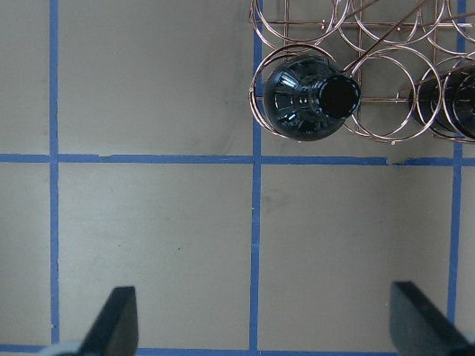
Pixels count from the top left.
Is the gripper currently to the right of the bottle located at (310, 99), so that it must move left? Answer: no
How far ahead along the tool axis is the bottle located at (310, 99) from the TCP? Roughly is fine. Answer: 10 cm
Should the arm shift up or down, in the image from its camera, to be aimed at the bottle located at (310, 99)? Answer: up
